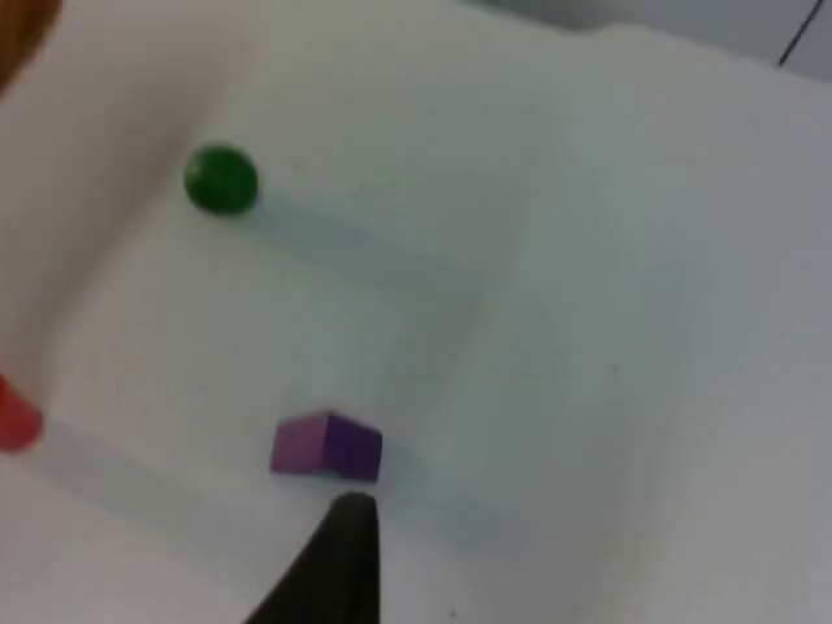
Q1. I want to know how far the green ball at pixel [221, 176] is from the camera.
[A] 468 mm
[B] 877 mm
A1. A

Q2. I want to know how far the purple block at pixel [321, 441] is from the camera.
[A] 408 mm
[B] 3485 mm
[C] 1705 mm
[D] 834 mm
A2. A

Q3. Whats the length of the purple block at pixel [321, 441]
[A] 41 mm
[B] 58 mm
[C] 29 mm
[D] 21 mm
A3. B

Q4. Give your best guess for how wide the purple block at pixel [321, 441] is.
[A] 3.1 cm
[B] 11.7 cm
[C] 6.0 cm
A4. A

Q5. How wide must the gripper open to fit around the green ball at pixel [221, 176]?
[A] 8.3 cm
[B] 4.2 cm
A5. B

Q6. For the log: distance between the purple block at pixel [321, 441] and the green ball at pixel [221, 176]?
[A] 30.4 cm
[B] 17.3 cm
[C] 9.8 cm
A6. B

